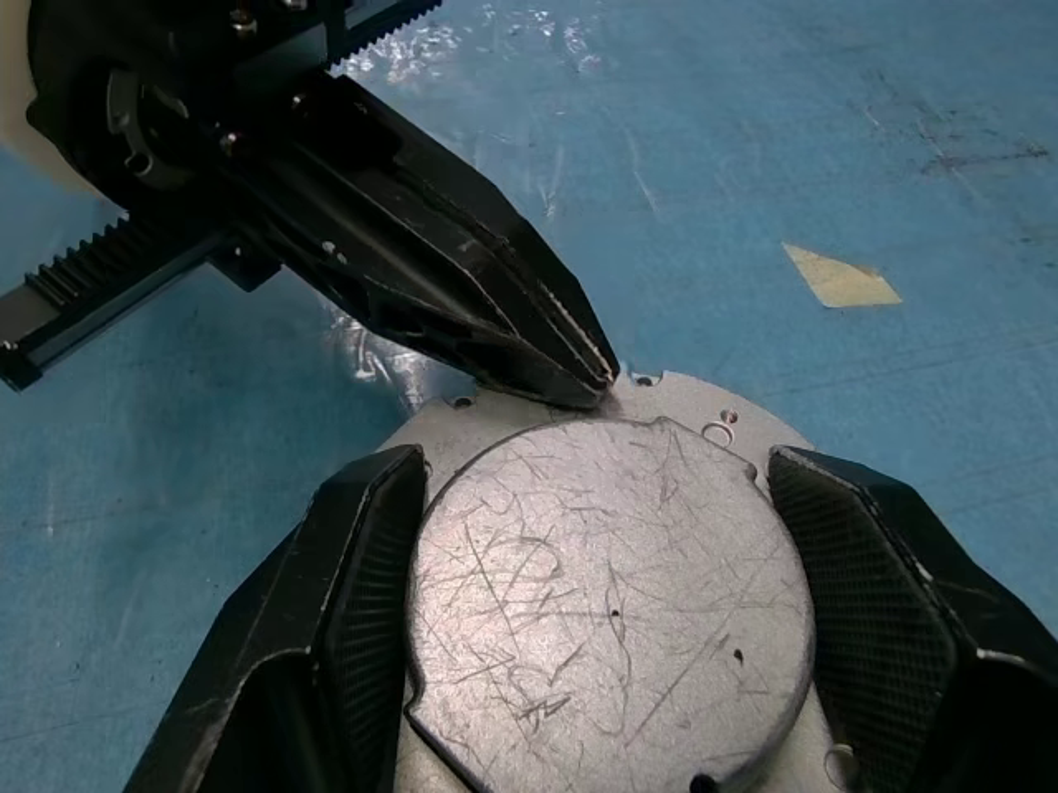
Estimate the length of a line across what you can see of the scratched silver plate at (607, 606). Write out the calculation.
Real size ≈ 5.0 cm
Edge pixels: (410, 606), (810, 606)
Size in pixels = 810 - 410 = 400 px
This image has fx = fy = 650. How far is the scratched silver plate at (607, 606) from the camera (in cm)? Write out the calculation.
Distance = focal length * real size / size in pixels = 650 * 5.0 / 400 = 8.1 cm
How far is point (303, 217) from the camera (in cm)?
10.2
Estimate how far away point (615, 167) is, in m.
0.223
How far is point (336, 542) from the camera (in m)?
0.071
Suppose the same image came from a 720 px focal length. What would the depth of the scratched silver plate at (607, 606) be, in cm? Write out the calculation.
Distance = focal length * real size / size in pixels = 720 * 5.0 / 400 = 9.0 cm
